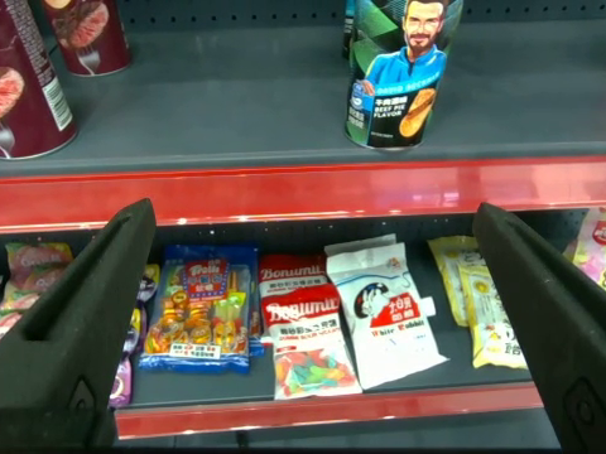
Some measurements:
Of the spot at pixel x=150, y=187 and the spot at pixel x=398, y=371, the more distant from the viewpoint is the spot at pixel x=398, y=371.
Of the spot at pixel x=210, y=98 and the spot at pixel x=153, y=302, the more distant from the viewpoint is the spot at pixel x=153, y=302.
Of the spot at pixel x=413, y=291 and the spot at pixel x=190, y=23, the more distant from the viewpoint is the spot at pixel x=413, y=291.
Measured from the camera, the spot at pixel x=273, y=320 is 632 millimeters away.
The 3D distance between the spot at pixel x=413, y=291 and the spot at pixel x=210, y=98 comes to 448 millimeters.
